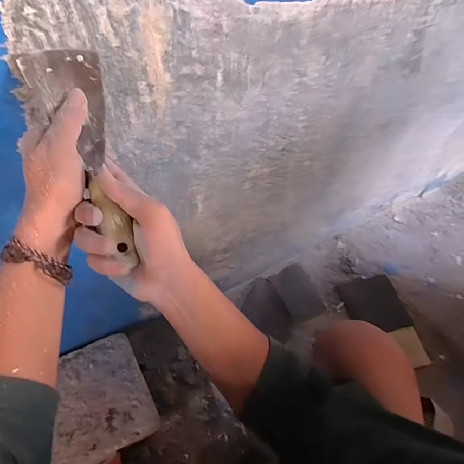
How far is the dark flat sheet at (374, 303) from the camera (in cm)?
86.5
